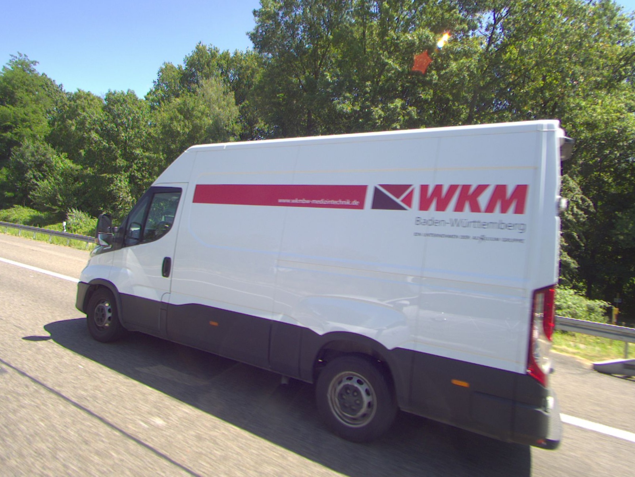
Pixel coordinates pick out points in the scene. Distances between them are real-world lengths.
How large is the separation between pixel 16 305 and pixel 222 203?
185 inches

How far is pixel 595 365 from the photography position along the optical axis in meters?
7.55

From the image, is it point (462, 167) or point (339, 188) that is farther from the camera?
point (339, 188)

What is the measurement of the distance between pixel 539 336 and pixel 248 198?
2.78 m

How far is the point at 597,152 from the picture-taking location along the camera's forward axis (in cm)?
271

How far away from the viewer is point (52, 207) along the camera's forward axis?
4198cm

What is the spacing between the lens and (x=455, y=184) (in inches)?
121

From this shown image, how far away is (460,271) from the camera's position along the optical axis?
2.95 m

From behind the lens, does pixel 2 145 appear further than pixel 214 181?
Yes

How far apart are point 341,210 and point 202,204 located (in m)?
1.69

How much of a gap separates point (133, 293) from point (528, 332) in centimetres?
413

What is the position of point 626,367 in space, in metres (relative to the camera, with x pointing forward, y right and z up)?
(7.23, 5.61, -2.25)

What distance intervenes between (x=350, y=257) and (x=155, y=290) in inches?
95.0

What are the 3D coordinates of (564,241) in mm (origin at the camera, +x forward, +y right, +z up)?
(2664, 1648, -17)

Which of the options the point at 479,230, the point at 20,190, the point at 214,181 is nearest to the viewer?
the point at 479,230

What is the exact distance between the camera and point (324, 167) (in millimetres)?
3667

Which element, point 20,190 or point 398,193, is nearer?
point 398,193

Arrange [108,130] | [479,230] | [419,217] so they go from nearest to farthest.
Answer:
[479,230] < [419,217] < [108,130]

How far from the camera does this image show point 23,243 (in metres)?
19.6

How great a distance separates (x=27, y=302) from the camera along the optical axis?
6.49 metres

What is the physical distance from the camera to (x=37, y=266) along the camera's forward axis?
11330 mm

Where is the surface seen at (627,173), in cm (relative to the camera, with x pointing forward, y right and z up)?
(263, 202, 40)

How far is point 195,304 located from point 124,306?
1180 mm
